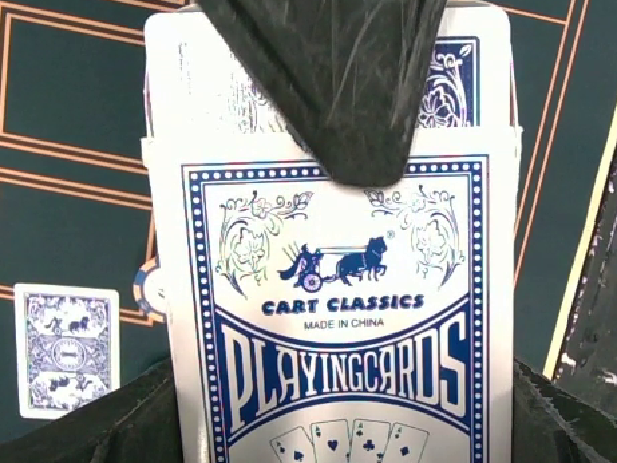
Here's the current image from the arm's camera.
**Question:** what is distance of the spot at pixel x=600, y=228 to the camera
1. 156 millimetres 2. 327 millimetres
**Answer:** 2

**Question:** Between the spot at pixel x=466, y=430 and the spot at pixel x=80, y=292, what's closest to the camera?
1. the spot at pixel x=80, y=292 2. the spot at pixel x=466, y=430
**Answer:** 2

**Question:** what depth is the spot at pixel x=546, y=202 at
1. 642 millimetres 2. 1250 millimetres 3. 329 millimetres
**Answer:** 3

**Question:** Range to the spot at pixel x=423, y=312?
1. 170 millimetres 2. 62 millimetres 3. 102 millimetres
**Answer:** 3

**Question:** Please verify whether the lens is less than 200 millimetres from the spot at pixel x=271, y=414.
1. Yes 2. No
**Answer:** 1

**Question:** Depth estimate for the spot at pixel x=287, y=143, please.
1. 100 millimetres 2. 57 millimetres
**Answer:** 1

